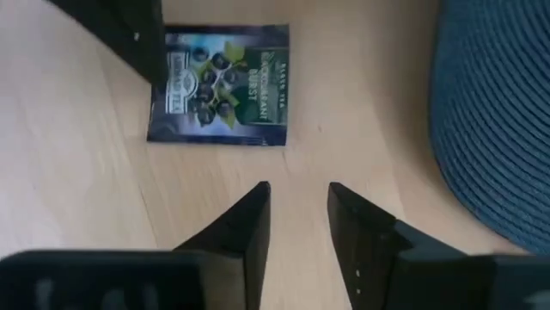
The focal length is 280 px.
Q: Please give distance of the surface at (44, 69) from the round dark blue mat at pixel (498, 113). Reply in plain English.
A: Measured in 3D, the distance from the surface at (44, 69) to the round dark blue mat at pixel (498, 113) is 25.7cm.
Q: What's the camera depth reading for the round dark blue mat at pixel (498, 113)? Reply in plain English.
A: The distance between the lens and the round dark blue mat at pixel (498, 113) is 15.8cm.
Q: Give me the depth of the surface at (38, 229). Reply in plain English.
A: From the viewpoint of this photo, the surface at (38, 229) is 15.0cm away.
